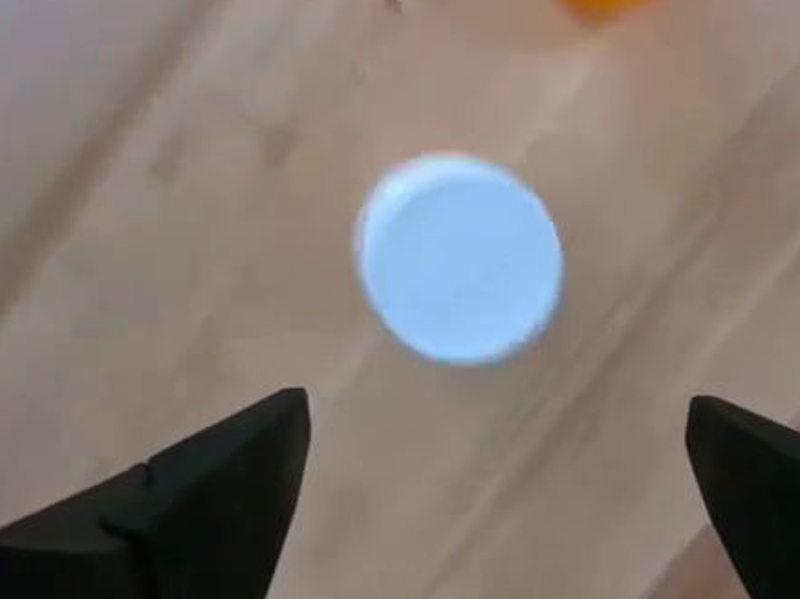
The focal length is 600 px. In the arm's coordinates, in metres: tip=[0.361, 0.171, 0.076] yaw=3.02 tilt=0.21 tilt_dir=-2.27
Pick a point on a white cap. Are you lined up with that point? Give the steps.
White cap: at (460, 255)
Where the gripper would land: (459, 342)
Error right in the picture ~ -0.009 m
Error up in the picture ~ 0.031 m
Picture right, in the arm's axes = (cos(yaw), sin(yaw)) = (cos(3.02), sin(3.02)) = (-0.993, 0.121)
Picture up, in the arm's axes = (-sin(yaw), cos(yaw)) = (-0.121, -0.993)
Move = error right * picture right + error up * picture up = -0.009 * (-0.993, 0.121) + 0.031 * (-0.121, -0.993) = (0.005, -0.032) m
New position = tip + move = (0.361, 0.171) + (0.005, -0.032) = (0.366, 0.139) m
Distance to move = sqrt(0.005**2 + (-0.032)**2) = 0.032 m
Lined up (within 0.02 m)? 0.032 >= 0.02, so no
